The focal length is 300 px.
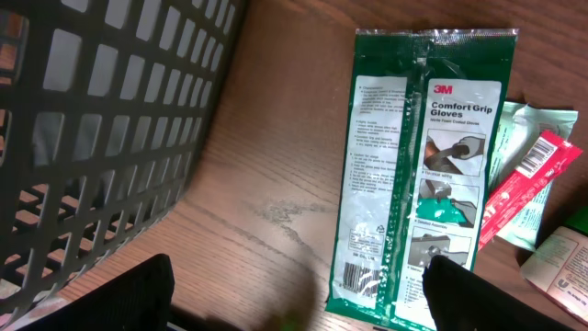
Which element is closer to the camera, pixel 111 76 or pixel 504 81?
pixel 111 76

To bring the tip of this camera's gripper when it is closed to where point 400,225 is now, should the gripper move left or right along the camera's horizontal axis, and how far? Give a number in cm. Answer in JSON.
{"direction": "right", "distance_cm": 10.4}

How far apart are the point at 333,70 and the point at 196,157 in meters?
0.180

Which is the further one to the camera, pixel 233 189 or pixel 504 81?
pixel 233 189

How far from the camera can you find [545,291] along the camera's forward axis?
0.815 ft

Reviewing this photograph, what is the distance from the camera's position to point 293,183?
0.334m

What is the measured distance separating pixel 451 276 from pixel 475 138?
228 mm

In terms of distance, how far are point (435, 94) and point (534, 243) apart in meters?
0.169

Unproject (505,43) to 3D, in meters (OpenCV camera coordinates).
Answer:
(0.184, -0.108, 0.259)

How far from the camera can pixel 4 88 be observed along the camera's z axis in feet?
0.360

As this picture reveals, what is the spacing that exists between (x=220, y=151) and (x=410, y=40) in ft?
0.757

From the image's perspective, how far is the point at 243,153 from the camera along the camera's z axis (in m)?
0.340

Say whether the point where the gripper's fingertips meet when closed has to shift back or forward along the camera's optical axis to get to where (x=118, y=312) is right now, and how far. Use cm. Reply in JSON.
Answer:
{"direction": "back", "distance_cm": 2.5}

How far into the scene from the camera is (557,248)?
0.836 ft

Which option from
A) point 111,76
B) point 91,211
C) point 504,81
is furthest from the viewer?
point 504,81

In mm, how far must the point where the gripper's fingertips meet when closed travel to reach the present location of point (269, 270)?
272

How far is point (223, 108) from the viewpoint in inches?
13.35

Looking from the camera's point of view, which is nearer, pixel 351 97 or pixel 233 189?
pixel 351 97

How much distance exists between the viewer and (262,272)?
353 mm

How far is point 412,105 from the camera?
0.934ft

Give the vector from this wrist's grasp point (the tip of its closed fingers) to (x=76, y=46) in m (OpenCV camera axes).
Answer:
(-0.098, -0.088, 0.037)

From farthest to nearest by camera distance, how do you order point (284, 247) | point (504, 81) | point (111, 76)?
point (284, 247) > point (504, 81) > point (111, 76)

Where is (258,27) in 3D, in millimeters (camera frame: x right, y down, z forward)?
(-40, -151, 322)

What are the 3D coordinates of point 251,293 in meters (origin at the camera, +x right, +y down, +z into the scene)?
(-0.054, 0.154, 0.358)

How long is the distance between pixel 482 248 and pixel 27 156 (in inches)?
14.45

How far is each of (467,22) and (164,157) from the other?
30.8 centimetres

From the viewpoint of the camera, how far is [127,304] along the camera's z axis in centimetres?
7.4
